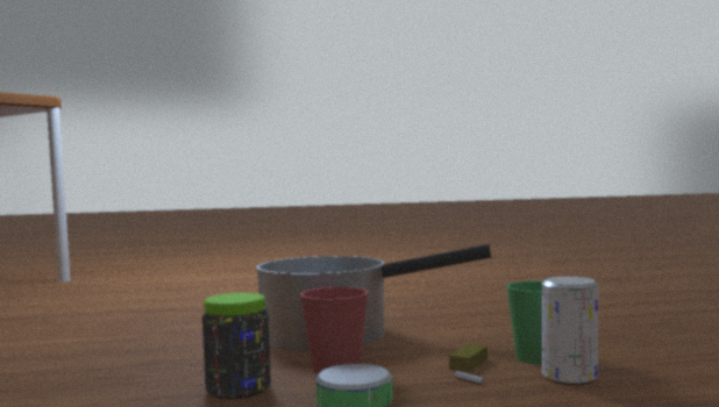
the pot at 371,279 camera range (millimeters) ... 1009
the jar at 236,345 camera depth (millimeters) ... 771
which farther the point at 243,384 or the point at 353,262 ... point at 353,262
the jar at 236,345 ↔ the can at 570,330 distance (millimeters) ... 389
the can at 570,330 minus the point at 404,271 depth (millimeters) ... -254
